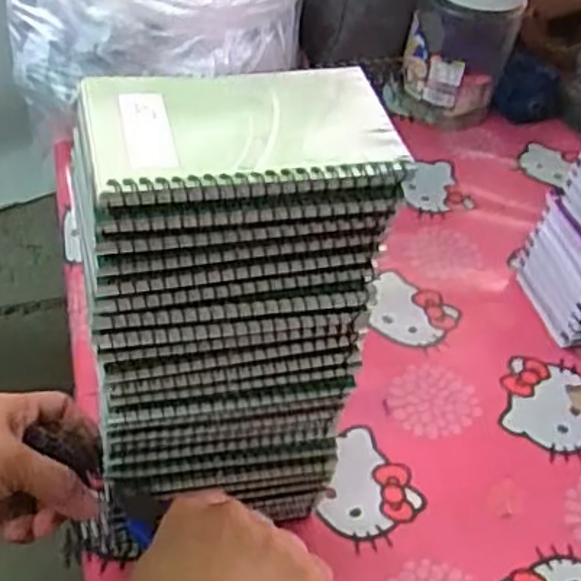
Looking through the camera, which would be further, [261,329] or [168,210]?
[261,329]

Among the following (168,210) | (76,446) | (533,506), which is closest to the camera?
(168,210)

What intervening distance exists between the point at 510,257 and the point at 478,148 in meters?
0.16

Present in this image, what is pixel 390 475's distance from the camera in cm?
56.5

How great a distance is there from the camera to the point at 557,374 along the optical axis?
2.102 ft

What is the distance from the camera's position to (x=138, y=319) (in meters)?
0.36

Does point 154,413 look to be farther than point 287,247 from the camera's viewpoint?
Yes

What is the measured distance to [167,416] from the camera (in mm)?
413

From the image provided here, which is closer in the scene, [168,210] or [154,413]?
[168,210]

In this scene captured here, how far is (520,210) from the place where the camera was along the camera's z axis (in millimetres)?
762

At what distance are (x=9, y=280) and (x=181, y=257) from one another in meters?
0.82

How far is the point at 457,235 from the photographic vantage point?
2.428 ft

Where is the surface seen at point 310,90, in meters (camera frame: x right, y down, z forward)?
(0.010, -0.094, 0.376)

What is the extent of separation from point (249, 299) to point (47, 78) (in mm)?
471

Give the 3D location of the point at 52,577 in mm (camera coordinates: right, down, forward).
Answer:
(-346, 417, 1175)

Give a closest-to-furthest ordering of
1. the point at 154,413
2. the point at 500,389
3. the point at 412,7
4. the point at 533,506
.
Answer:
the point at 154,413, the point at 533,506, the point at 500,389, the point at 412,7

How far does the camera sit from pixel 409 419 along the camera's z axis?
595 millimetres

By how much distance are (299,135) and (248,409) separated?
0.14 m

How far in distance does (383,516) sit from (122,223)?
31.4cm

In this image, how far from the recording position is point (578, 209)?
62.1cm

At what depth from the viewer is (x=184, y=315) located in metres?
0.36

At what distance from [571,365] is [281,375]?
32.5 centimetres

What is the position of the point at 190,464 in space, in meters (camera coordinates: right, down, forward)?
(-0.056, 0.097, 0.452)
